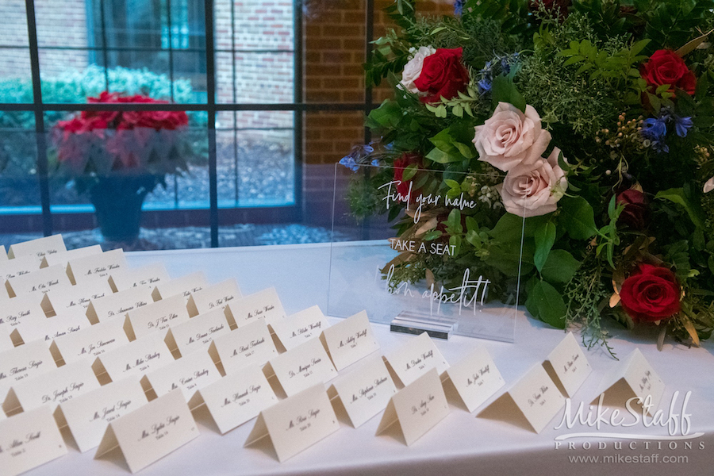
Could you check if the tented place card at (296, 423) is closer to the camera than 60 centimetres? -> No
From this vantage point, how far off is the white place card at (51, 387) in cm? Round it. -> 89 centimetres
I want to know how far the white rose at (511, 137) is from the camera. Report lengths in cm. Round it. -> 107 centimetres
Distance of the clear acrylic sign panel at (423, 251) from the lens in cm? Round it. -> 116 centimetres
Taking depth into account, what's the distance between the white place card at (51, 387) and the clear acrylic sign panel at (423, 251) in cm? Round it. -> 47 centimetres
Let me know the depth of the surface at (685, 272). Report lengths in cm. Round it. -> 109 centimetres
